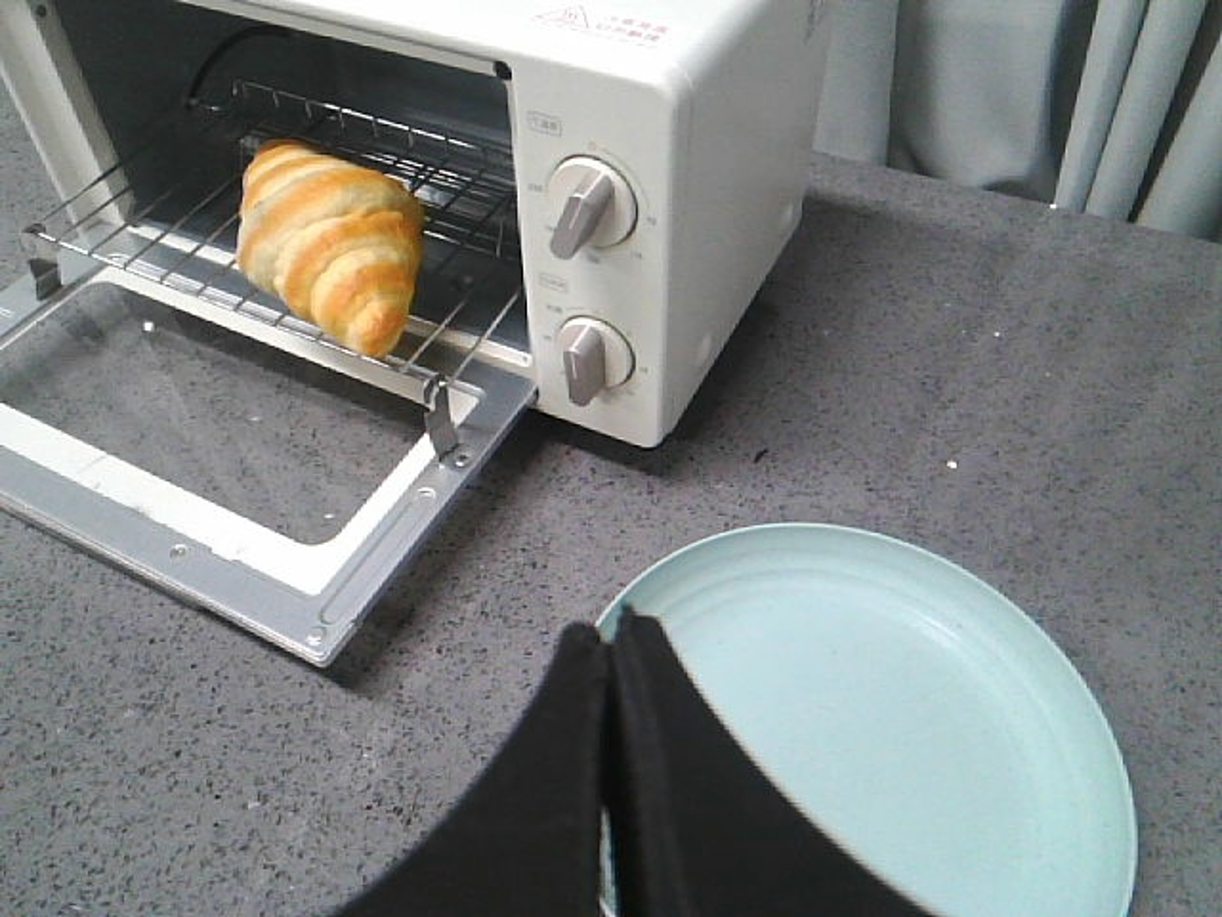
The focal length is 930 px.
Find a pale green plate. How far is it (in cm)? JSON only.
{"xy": [900, 726], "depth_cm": 35.9}
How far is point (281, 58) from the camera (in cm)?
57.6
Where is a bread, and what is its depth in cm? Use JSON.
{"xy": [333, 241], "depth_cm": 39.5}
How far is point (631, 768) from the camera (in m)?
0.084
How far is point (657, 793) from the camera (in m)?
0.076
